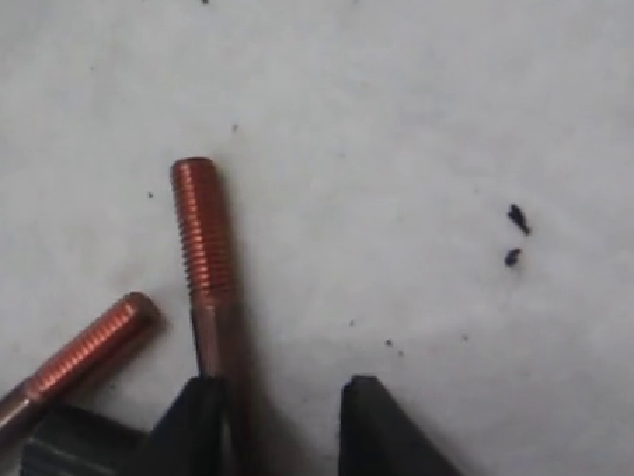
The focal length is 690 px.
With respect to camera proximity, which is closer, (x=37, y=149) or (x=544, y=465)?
(x=544, y=465)

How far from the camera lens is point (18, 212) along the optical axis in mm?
146

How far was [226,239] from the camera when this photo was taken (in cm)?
13.1

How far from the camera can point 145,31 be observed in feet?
0.460

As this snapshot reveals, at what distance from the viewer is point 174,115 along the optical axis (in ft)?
0.454

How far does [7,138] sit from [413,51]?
0.287 ft

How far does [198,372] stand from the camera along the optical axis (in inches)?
4.98

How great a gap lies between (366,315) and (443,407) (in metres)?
0.022

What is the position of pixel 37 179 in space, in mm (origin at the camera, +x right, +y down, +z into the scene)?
(-60, -13, 145)

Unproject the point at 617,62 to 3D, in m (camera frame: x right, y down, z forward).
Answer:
(0.052, -0.030, 0.122)

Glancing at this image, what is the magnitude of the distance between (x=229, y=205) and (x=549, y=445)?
2.88 inches

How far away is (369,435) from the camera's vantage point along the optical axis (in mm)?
95

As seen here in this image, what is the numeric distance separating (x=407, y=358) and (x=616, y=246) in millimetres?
41

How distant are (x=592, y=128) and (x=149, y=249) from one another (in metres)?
0.086

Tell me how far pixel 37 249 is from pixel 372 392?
0.080m

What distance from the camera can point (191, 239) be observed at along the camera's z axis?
12.7 cm

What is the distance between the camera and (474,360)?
4.95 inches

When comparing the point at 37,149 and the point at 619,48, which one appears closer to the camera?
the point at 619,48

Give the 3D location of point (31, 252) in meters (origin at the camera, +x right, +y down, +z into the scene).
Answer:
(-0.061, 0.003, 0.145)

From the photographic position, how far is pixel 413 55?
5.07 inches
